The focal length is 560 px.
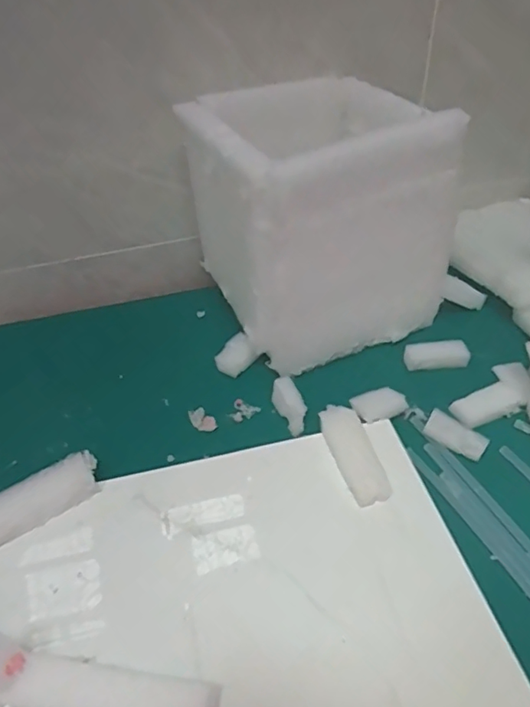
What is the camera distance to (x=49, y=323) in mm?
688

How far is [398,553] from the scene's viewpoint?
436mm

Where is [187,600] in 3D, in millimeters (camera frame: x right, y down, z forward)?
(-58, 183, 415)

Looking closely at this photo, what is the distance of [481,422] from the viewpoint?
53.0cm

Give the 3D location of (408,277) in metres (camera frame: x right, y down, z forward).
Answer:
(0.146, -0.077, 0.570)

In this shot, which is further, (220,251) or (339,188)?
(220,251)

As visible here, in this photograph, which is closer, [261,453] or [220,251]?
[261,453]

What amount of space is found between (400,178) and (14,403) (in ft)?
1.45

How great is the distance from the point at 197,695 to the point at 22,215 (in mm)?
644

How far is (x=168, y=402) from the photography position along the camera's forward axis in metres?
0.57

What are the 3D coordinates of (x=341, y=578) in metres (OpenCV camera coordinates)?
(0.059, 0.171, 0.425)

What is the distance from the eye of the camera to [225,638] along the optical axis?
39.4 cm

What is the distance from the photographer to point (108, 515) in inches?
18.58

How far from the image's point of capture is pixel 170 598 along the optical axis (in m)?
0.42

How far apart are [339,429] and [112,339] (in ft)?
0.96

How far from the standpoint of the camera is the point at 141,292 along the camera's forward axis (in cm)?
74.7

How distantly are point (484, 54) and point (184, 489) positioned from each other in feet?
2.00

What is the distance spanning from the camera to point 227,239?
0.56 m

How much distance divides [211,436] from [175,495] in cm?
7.7

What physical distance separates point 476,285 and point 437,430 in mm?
230

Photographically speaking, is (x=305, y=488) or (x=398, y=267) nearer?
(x=305, y=488)

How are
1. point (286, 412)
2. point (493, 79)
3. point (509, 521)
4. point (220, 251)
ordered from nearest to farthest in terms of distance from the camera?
1. point (509, 521)
2. point (286, 412)
3. point (220, 251)
4. point (493, 79)

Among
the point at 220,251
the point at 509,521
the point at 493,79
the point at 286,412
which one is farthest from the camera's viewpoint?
the point at 493,79
